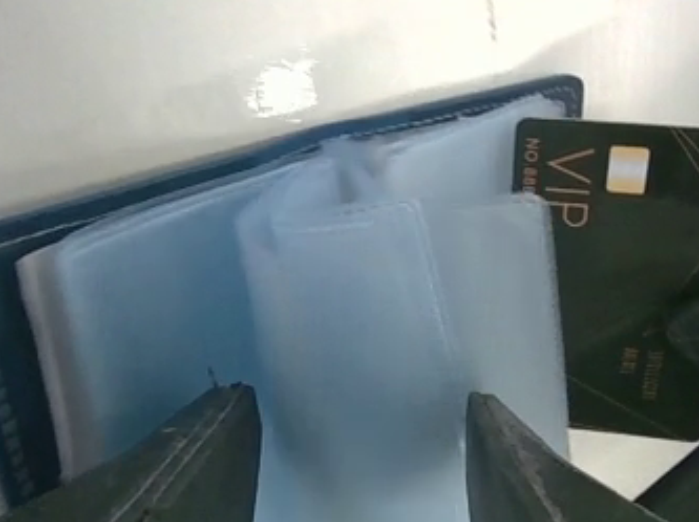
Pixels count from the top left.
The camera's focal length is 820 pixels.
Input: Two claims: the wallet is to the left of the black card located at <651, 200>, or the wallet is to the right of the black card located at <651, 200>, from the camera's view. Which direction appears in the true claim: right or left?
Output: left
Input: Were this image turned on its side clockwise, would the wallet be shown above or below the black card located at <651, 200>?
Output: above
